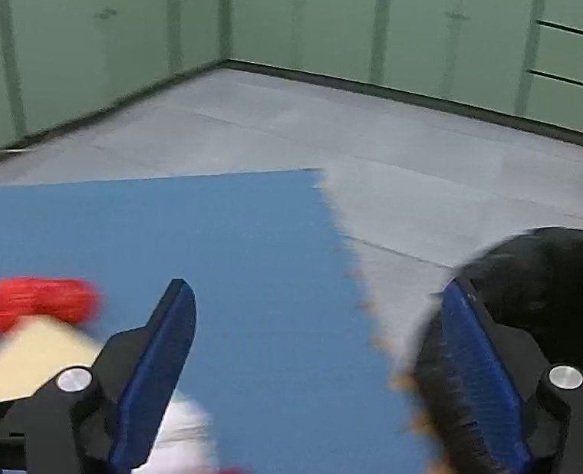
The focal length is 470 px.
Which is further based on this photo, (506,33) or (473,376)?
(506,33)

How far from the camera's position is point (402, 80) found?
211.1 cm

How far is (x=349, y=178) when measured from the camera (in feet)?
5.091

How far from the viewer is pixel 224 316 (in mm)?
348

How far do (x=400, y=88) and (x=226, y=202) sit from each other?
6.193 feet

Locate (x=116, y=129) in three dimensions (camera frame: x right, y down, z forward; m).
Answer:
(-0.744, -0.432, 1.849)

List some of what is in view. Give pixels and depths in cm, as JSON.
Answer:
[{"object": "cream-coloured block", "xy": [35, 366], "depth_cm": 25.2}, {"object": "blue mat", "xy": [73, 254], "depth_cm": 39.8}]

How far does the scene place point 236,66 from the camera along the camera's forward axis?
8.366ft

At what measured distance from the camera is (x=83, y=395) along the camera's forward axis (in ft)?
0.241

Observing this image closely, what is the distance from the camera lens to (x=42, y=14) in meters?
1.454

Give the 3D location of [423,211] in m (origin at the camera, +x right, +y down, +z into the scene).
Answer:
(0.402, -0.073, 1.393)

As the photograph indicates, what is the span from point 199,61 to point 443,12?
129.6 cm

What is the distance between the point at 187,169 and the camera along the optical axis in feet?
5.167

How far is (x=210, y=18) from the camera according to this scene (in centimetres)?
230.8

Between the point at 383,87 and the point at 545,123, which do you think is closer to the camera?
the point at 545,123

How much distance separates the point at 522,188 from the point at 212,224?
4.573 feet

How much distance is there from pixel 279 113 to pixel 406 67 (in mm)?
652
